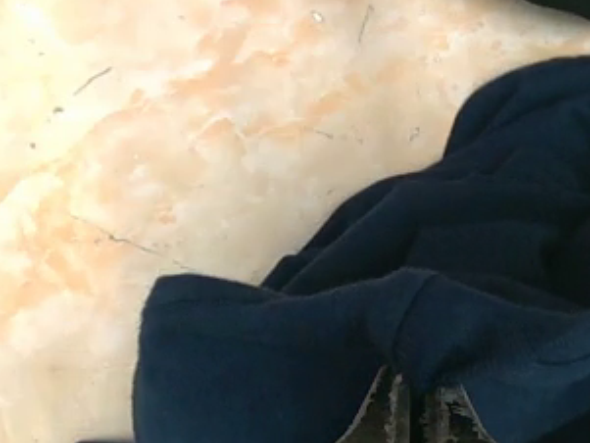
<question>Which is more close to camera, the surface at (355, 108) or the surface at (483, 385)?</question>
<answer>surface at (483, 385)</answer>
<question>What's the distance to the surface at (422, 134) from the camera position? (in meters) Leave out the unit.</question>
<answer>0.355</answer>
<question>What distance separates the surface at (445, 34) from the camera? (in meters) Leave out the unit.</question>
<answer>0.365</answer>
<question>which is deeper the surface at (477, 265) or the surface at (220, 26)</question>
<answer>surface at (220, 26)</answer>
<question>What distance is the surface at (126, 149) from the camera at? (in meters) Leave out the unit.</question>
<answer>0.343</answer>
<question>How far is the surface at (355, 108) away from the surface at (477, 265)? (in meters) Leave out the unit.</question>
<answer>0.126</answer>
